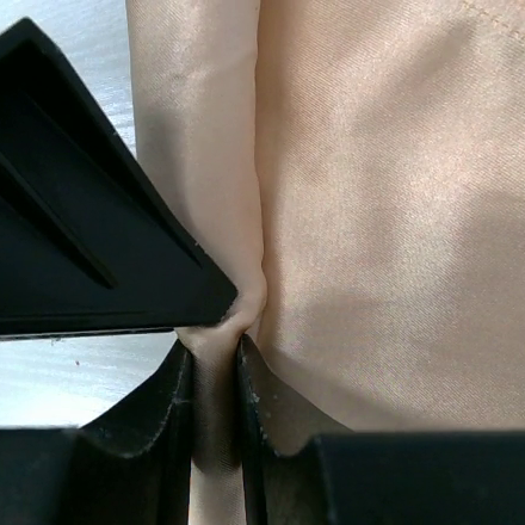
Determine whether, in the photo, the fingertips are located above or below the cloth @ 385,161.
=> below
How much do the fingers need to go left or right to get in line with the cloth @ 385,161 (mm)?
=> 46 millimetres to the right
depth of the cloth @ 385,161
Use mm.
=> 125 millimetres
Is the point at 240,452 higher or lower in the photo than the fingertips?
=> lower
